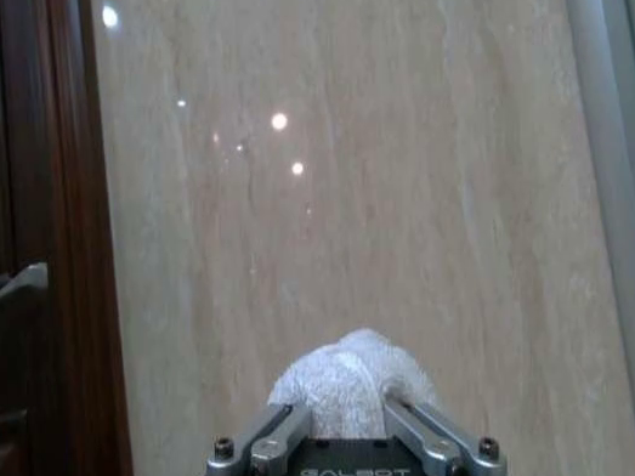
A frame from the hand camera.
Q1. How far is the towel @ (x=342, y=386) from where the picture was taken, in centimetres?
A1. 16.6cm or so.

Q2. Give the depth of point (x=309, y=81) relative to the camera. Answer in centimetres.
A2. 41.8cm or so.

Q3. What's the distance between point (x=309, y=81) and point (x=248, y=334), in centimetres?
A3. That's roughly 20.4cm.

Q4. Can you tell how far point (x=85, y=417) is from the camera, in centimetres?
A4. Approximately 37.9cm.

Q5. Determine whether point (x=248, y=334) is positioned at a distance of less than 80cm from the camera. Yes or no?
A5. yes

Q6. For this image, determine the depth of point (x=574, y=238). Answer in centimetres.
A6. 38.4cm or so.

